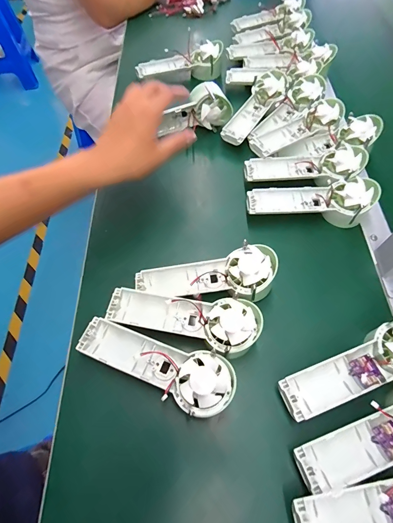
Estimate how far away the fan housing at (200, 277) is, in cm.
37.8
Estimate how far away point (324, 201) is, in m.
0.419
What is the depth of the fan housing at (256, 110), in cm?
53.3
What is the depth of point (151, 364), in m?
0.313
